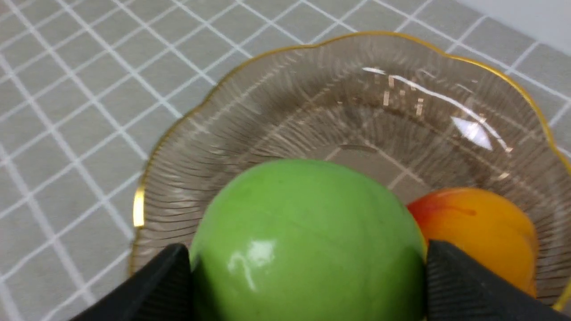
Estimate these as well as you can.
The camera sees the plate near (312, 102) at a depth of 0.316 m.
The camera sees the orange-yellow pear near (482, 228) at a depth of 0.170 m.
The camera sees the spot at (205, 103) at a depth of 0.289 m.
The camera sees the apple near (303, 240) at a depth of 0.100 m.
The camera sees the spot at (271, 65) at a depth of 0.304 m.
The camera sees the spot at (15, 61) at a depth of 0.395 m.
